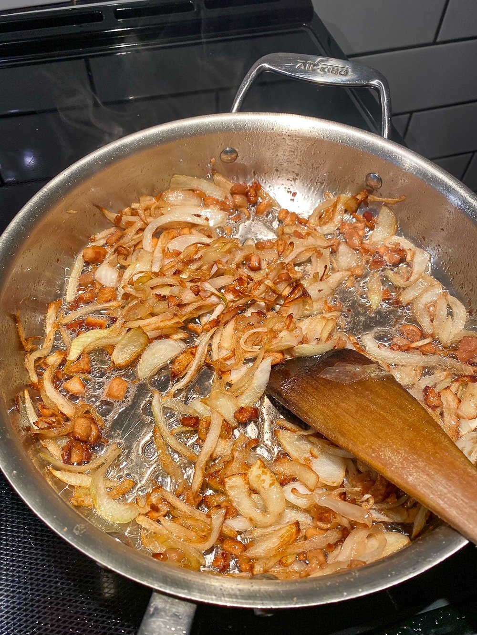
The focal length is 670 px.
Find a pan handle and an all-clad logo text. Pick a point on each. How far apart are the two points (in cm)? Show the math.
Pan handle: pixel (320, 76), depth ~ 50.4 cm
All-clad logo text: pixel (322, 67), depth ~ 50.8 cm
Gap across the image ~ 0.9 cm
Depth gap = 50.8 - 50.4 = 0.4 cm
Total distance = sqrt(gap across the image**2 + depth gap**2) = sqrt(0.9**2 + 0.4**2) = 1.0 cm
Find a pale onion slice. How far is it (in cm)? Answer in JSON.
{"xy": [207, 451], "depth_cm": 41.8}
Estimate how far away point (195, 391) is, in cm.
45.9
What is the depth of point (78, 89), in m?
0.581
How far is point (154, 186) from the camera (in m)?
0.536
